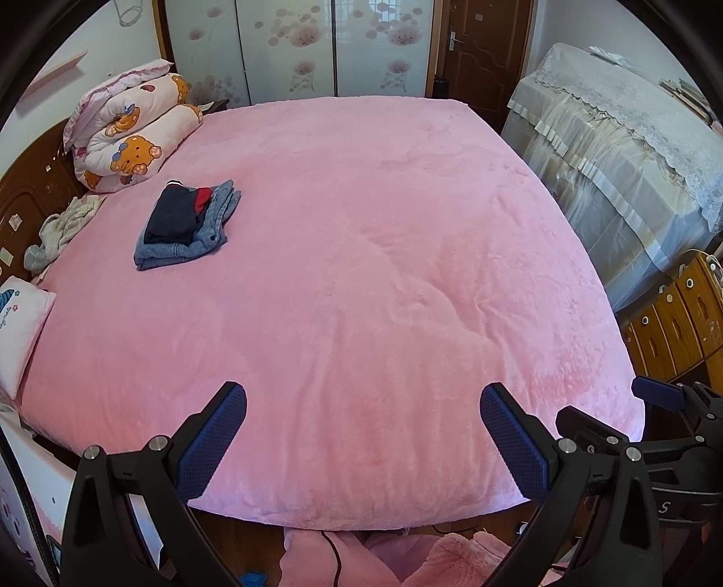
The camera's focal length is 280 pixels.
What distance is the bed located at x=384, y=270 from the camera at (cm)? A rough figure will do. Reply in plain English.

It's 51 centimetres away.

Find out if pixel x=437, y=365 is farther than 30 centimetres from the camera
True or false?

True.

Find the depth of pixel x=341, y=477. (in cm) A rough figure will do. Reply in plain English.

Roughly 33 centimetres from the viewpoint.

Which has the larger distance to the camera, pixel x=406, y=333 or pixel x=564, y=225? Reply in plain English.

Pixel x=564, y=225 is further away.

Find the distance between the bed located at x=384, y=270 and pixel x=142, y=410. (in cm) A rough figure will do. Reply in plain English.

I get 53 centimetres.

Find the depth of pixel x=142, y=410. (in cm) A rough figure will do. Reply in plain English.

The depth is 35 centimetres.

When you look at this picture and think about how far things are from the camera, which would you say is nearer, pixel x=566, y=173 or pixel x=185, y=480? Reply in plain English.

Closer: pixel x=185, y=480

